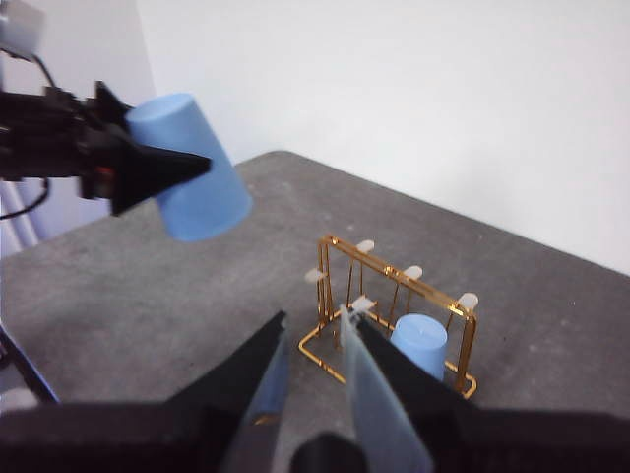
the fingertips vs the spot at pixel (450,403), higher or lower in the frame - higher
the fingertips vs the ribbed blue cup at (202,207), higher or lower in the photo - lower
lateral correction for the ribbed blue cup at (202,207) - left
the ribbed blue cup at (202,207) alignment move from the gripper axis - 109 mm to the left and 50 mm down
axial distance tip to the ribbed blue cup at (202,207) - 278 mm
